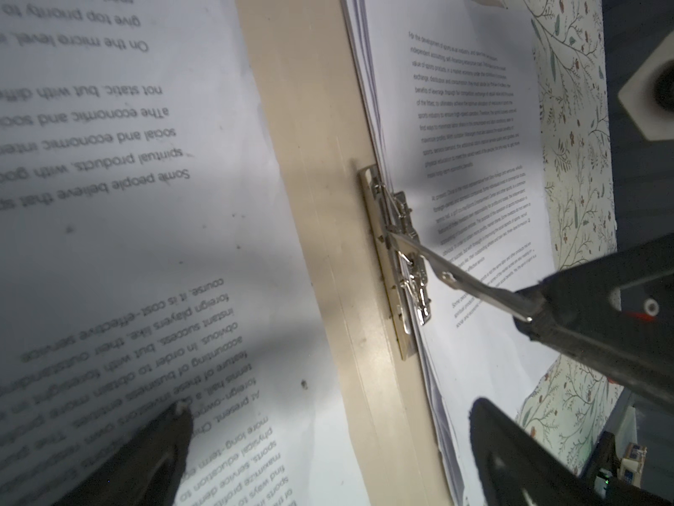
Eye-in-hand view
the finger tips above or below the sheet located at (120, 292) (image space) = Below.
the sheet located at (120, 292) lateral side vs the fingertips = Left.
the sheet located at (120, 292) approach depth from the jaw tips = 11 mm.
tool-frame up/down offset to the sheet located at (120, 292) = Up 40 mm.
